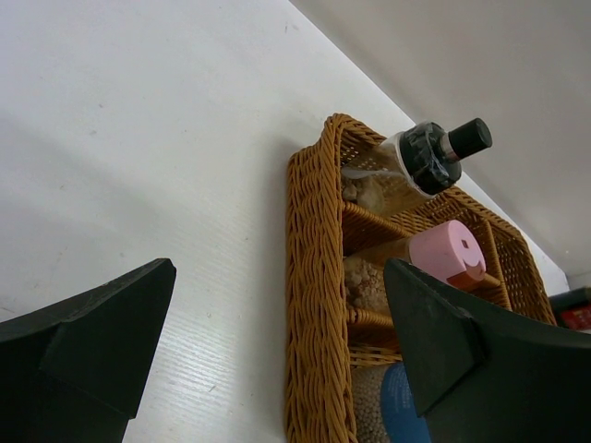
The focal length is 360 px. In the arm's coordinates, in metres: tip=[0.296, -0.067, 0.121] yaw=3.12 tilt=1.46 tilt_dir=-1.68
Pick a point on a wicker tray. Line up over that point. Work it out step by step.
Wicker tray: at (329, 228)
Going straight down, the gripper lands at: (170, 325)
Error right in the image ≈ 0.079 m
Error up in the image ≈ 0.069 m
Image right, in the arm's axes = (cos(yaw), sin(yaw)) = (cos(3.12), sin(3.12)) = (-1.000, 0.022)
Image up, in the arm's axes = (-sin(yaw), cos(yaw)) = (-0.022, -1.000)
Move = error right × image right + error up × image up = 0.079 × (-1.000, 0.022) + 0.069 × (-0.022, -1.000) = (-0.081, -0.067) m
New position = tip + move = (0.296, -0.067) + (-0.081, -0.067) = (0.215, -0.134) m
Distance to move = √((-0.081)² + (-0.067)²) = 0.105 m
Lined up already (within 0.02 m)? 0.105 ≥ 0.02, so no
